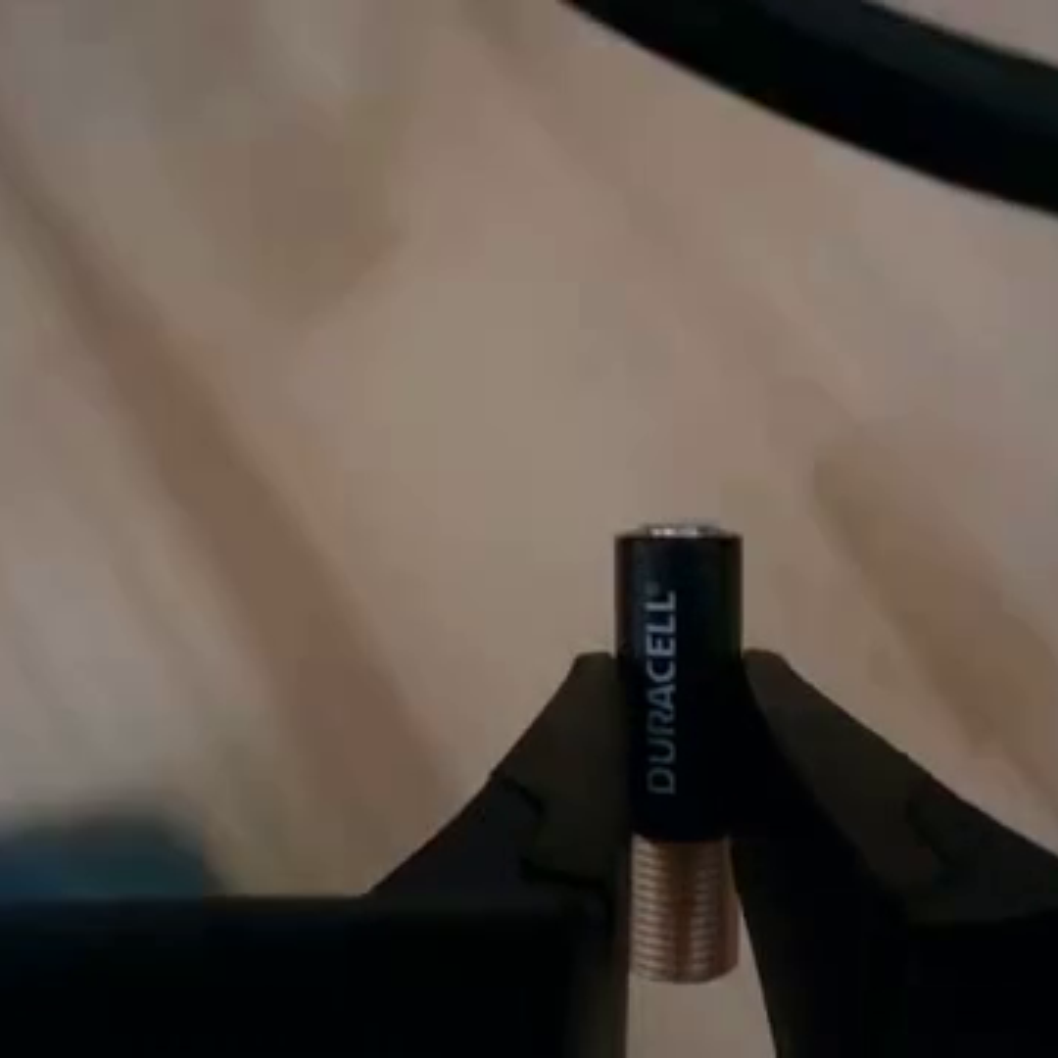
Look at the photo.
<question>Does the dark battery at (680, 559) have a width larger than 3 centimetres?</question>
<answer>nope</answer>
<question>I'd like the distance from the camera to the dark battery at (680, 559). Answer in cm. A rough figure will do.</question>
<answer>The dark battery at (680, 559) is at a depth of 10 centimetres.</answer>
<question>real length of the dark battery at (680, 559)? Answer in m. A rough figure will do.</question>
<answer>The longest measurement of the dark battery at (680, 559) is around 0.03 metres.</answer>
